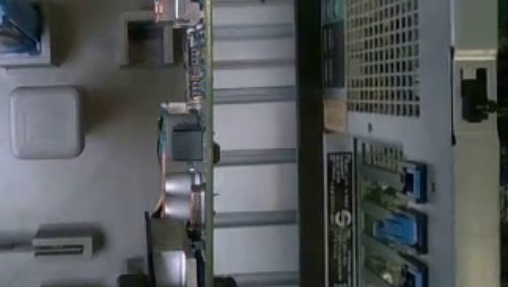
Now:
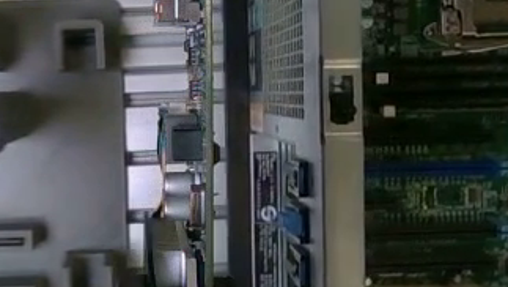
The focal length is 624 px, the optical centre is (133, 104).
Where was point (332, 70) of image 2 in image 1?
[464, 62]
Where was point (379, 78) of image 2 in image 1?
hidden
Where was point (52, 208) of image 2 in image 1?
[109, 214]
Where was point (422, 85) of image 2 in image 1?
[507, 82]
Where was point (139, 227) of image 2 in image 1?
hidden
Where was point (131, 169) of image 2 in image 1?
hidden
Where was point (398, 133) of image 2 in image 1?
hidden
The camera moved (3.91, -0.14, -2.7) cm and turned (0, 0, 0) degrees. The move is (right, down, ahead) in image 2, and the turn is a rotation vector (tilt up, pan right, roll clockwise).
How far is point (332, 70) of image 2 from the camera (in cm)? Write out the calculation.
Same point in image 1: (464, 62)
Lens distortion: small
Corrected for the turn = (464, 62) rotated by (0, 0, 0) degrees = (464, 62)
Parallax in x = 464 - 332 = 132 px
Pixels from centre = 464 - 133 = 331 px
Depth = (focal length · move right - pixels from centre · move ahead) / parallax = (624 · 3.91 - 331 · (-2.7)) / 132 = (2439.84 - (-893.7)) / 132 = 3333.54 / 132 = 25.3 cm
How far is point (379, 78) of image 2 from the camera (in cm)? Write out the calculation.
Same point in image 1: hidden, so can't triangulate
Depth by eye ≈ 38.0 cm
